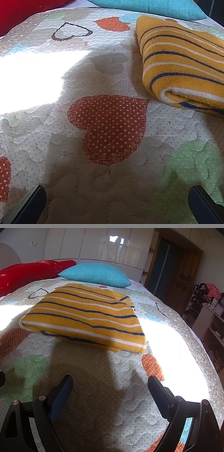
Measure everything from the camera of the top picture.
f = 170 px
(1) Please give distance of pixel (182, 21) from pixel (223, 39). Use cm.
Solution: About 15.2 cm, straight-line.
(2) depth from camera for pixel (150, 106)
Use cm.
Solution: 19.1 cm, roughly.
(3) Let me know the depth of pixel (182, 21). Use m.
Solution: Depth: 0.486 m.
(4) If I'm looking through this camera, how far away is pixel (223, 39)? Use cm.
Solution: It's 41.6 cm away.
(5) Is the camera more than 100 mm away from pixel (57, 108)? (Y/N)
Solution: Y
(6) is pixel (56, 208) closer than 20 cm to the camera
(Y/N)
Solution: Y
